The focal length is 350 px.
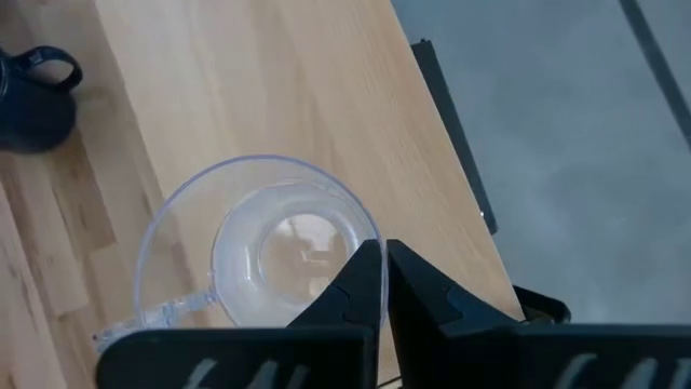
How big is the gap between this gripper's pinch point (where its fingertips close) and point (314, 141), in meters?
0.149

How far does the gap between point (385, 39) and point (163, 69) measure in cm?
15.9

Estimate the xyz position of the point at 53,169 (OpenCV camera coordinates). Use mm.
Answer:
(-322, -28, 372)

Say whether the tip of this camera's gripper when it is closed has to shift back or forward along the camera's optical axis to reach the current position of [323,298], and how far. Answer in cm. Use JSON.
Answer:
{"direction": "back", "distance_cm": 4.0}

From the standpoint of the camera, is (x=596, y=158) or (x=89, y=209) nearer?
(x=89, y=209)

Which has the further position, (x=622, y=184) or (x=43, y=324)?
(x=622, y=184)

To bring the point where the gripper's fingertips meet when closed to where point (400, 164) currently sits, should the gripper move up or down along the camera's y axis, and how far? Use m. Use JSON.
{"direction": "up", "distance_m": 0.039}

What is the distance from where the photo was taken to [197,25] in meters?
0.246

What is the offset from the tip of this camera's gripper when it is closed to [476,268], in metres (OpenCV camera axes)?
(0.075, 0.032, 0.130)

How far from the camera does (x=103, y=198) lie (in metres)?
0.372

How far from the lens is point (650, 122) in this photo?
52.12 inches

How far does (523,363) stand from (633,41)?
182.3 cm

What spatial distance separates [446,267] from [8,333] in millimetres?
435

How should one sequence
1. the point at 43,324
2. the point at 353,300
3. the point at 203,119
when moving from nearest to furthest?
the point at 353,300
the point at 203,119
the point at 43,324

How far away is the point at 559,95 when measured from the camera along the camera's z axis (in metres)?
1.301

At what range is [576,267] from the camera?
4.025ft

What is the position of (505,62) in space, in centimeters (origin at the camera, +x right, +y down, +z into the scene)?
(57.3, -49.4, 129.6)

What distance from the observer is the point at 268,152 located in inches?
9.41

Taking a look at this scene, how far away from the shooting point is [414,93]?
25.2 cm

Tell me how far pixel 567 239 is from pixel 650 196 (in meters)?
0.380

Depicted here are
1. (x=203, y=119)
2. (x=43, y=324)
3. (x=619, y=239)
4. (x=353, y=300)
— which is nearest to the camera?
(x=353, y=300)

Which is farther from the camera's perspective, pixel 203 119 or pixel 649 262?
pixel 649 262

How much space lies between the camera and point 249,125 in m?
0.240

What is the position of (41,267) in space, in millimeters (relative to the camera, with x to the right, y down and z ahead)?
(-323, 76, 359)

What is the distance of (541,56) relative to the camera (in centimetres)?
131.4

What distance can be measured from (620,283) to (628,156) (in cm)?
47.4

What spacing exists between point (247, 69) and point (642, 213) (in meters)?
1.549
